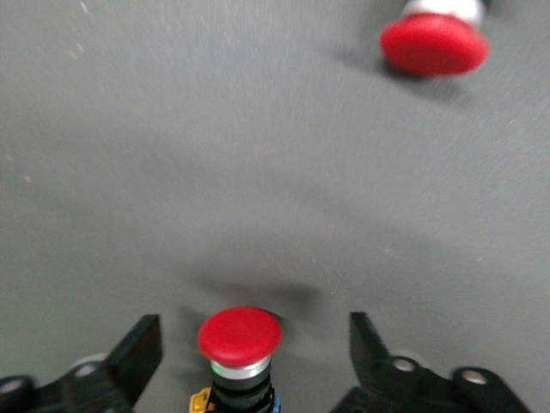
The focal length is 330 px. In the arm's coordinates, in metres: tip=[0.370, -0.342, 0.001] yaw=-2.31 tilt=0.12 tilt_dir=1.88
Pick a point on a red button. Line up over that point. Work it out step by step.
Red button: at (239, 335)
Spot straight below the gripper: (256, 336)
Error right in the picture: about -0.006 m
Error up in the picture: about 0.009 m
Picture right, in the arm's axes = (cos(yaw), sin(yaw)) = (cos(-2.31), sin(-2.31)) = (-0.674, -0.739)
Picture up, in the arm's axes = (-sin(yaw), cos(yaw)) = (0.739, -0.674)
Move = error right * picture right + error up * picture up = -0.006 * (-0.674, -0.739) + 0.009 * (0.739, -0.674) = (0.011, -0.002) m
New position = tip + move = (0.370, -0.342) + (0.011, -0.002) = (0.381, -0.344) m
Distance to move = sqrt(0.011^2 + (-0.002)^2) = 0.011 m
Lined up before moving (within 0.02 m)? 0.011 < 0.02, so yes
